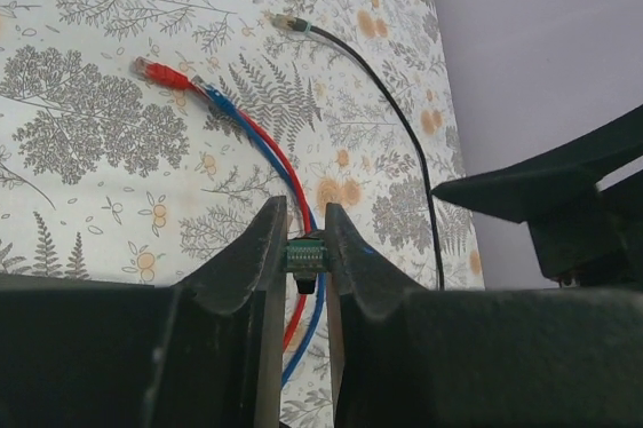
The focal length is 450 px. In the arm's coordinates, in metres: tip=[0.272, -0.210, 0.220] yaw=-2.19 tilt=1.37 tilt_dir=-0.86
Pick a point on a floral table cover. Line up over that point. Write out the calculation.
Floral table cover: pixel (96, 173)
Where the gripper would land: (59, 266)
Gap right in the image ≈ 0.009 m
Gap up in the image ≈ 0.061 m
Image right, in the arm's axes = (cos(yaw), sin(yaw)) = (cos(-2.19), sin(-2.19)) = (-0.580, -0.814)
Image up, in the arm's axes = (-sin(yaw), cos(yaw)) = (0.814, -0.580)
Move = gap right × image right + gap up × image up = 0.009 × (-0.580, -0.814) + 0.061 × (0.814, -0.580) = (0.044, -0.043) m
Target = tip + move = (0.272, -0.210) + (0.044, -0.043) = (0.316, -0.253) m
Length of the move = √(0.044² + (-0.043)²) = 0.062 m
Lined up already (within 0.02 m)? 0.062 ≥ 0.02, so no
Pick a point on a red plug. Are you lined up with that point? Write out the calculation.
Red plug: pixel (160, 73)
Where the gripper would land: (59, 266)
Gap right in the image ≈ 0.037 m
Gap up in the image ≈ 0.146 m
Image right, in the arm's axes = (cos(yaw), sin(yaw)) = (cos(-2.19), sin(-2.19)) = (-0.580, -0.814)
Image up, in the arm's axes = (-sin(yaw), cos(yaw)) = (0.814, -0.580)
Move = gap right × image right + gap up × image up = 0.037 × (-0.580, -0.814) + 0.146 × (0.814, -0.580) = (0.097, -0.115) m
Target = tip + move = (0.272, -0.210) + (0.097, -0.115) = (0.369, -0.325) m
Length of the move = √(0.097² + (-0.115)²) = 0.150 m
Lined up (within 0.02 m)? 0.150 ≥ 0.02, so no
